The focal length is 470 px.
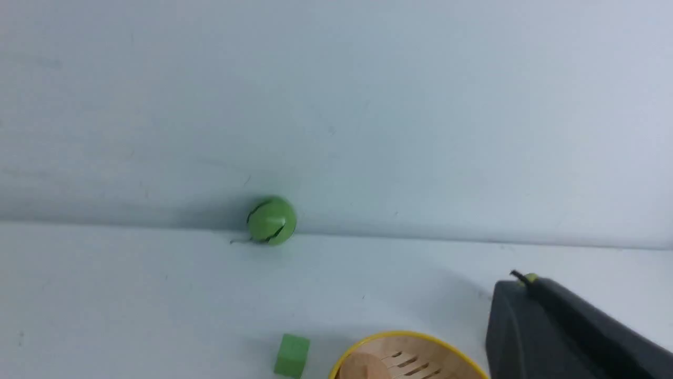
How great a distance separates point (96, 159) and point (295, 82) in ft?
0.91

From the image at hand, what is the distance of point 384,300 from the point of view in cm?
68.4

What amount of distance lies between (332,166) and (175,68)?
0.24 metres

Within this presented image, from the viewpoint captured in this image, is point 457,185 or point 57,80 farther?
point 457,185

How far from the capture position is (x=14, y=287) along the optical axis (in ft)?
1.82

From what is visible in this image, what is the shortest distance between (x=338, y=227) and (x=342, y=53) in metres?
0.30

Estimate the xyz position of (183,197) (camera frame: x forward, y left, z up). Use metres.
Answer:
(0.676, 0.221, -0.003)

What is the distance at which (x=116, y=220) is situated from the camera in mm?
685

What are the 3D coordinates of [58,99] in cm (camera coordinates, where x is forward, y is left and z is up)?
(55.2, 32.5, 11.1)

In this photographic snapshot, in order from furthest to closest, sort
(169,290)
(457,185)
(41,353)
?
(457,185), (169,290), (41,353)

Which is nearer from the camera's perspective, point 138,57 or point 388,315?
point 138,57

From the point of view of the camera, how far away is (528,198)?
2.600 feet

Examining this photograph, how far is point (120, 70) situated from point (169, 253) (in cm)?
24.7

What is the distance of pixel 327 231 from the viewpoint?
0.77m

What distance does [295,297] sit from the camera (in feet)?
2.13

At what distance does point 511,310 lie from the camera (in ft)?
0.33

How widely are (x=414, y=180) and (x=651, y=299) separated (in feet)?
1.62

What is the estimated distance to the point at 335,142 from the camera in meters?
0.65

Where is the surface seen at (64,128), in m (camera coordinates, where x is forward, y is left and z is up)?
(0.578, 0.332, 0.081)

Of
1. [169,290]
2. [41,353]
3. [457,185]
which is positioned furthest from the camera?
[457,185]

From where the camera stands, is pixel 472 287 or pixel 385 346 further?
pixel 472 287

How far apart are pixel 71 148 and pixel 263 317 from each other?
32.2cm

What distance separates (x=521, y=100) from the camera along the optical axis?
65.5 centimetres
